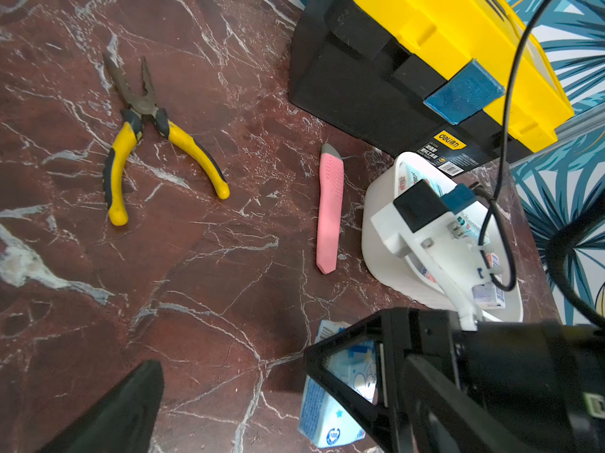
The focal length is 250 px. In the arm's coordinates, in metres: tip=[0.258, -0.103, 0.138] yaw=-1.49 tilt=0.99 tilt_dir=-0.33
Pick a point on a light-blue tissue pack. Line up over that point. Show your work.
Light-blue tissue pack: at (326, 425)
Spot straight below the gripper: (196, 356)
Offset right in the picture ≈ 0.078 m
Offset up in the picture ≈ -0.040 m
Picture right, in the arm's axes = (cos(yaw), sin(yaw)) = (cos(-1.49), sin(-1.49)) = (0.081, -0.997)
Picture up, in the arm's axes = (-sin(yaw), cos(yaw)) = (0.997, 0.081)
Move = offset right × picture right + offset up × picture up = 0.078 × (0.081, -0.997) + (-0.040) × (0.997, 0.081) = (-0.034, -0.081) m
New position = tip + move = (0.258, -0.103) + (-0.034, -0.081) = (0.224, -0.184) m
Length of the move = √((-0.034)² + (-0.081)²) = 0.088 m
Lined up already (within 0.02 m)? 0.088 ≥ 0.02, so no
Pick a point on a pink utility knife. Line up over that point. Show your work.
Pink utility knife: at (331, 162)
Spot straight below the gripper: (196, 356)
Offset right in the picture ≈ 0.137 m
Offset up in the picture ≈ 0.203 m
Picture right, in the arm's axes = (cos(yaw), sin(yaw)) = (cos(-1.49), sin(-1.49)) = (0.081, -0.997)
Picture up, in the arm's axes = (-sin(yaw), cos(yaw)) = (0.997, 0.081)
Move = offset right × picture right + offset up × picture up = 0.137 × (0.081, -0.997) + 0.203 × (0.997, 0.081) = (0.213, -0.120) m
New position = tip + move = (0.258, -0.103) + (0.213, -0.120) = (0.471, -0.223) m
Length of the move = √(0.213² + (-0.120)²) = 0.244 m
Lined up already (within 0.02 m)? 0.244 ≥ 0.02, so no
